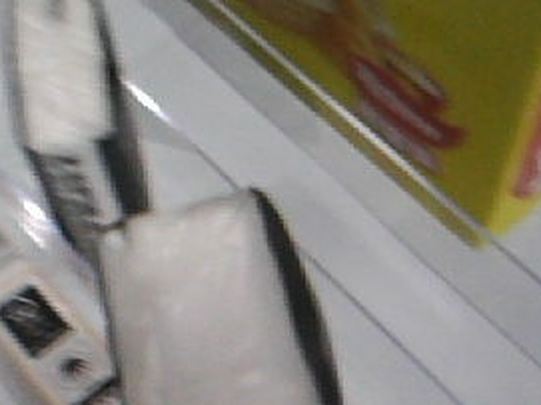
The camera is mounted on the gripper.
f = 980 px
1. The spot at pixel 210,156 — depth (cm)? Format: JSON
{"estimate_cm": 42.4}
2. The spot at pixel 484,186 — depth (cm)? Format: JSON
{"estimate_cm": 21.4}
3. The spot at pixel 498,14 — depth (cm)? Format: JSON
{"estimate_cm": 17.5}
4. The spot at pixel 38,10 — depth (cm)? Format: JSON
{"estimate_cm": 26.3}
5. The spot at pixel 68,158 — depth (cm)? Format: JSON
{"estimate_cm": 24.9}
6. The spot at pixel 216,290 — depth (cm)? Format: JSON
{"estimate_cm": 10.7}
